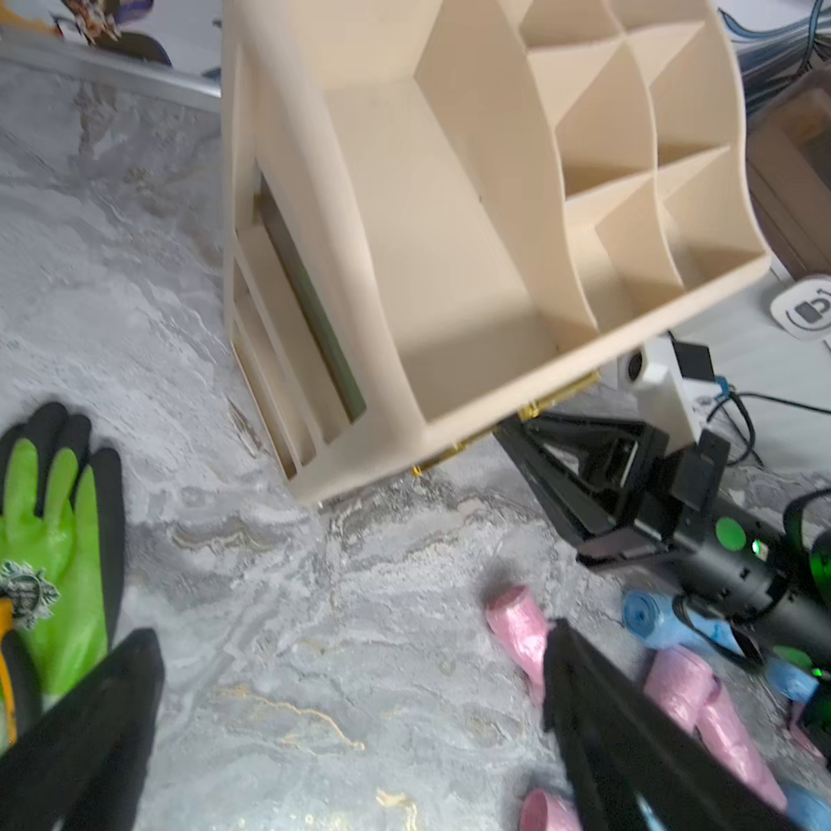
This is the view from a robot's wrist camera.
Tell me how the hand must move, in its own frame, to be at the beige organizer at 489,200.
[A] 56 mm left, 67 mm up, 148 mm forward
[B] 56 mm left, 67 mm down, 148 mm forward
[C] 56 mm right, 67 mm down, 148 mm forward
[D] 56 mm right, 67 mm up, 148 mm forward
[D]
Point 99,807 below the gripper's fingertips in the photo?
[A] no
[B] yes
[B]
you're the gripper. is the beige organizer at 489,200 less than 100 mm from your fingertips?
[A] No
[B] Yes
[A]
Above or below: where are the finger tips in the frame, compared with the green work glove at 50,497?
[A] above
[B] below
[B]
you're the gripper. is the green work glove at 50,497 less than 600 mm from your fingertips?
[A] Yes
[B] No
[A]
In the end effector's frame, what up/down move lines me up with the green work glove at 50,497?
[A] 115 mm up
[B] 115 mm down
[B]
